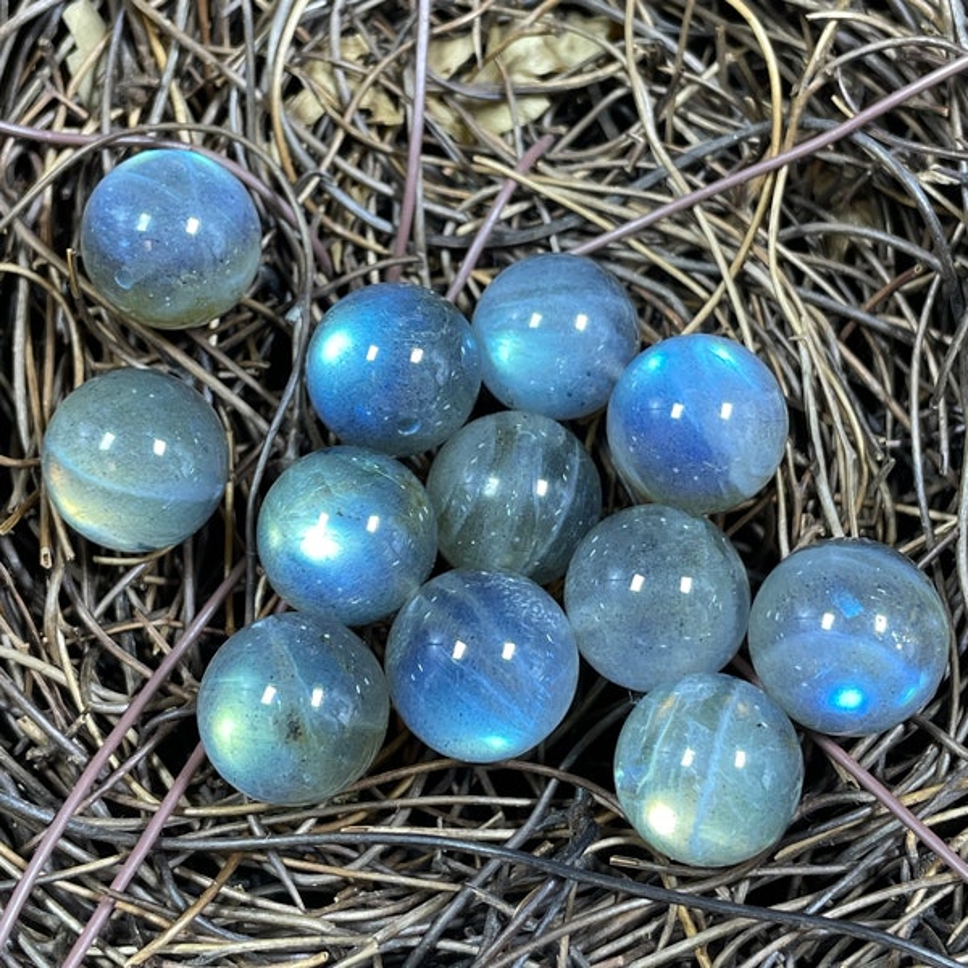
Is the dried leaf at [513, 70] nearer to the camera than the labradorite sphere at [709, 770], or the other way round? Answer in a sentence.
The labradorite sphere is nearer the lens.
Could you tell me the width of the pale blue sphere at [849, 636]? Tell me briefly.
roughly 23 millimeters
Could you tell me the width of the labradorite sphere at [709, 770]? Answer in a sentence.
That'd be about 21 millimeters.
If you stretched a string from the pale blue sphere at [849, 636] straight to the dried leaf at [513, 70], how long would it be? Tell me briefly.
Estimated: 91 millimeters.
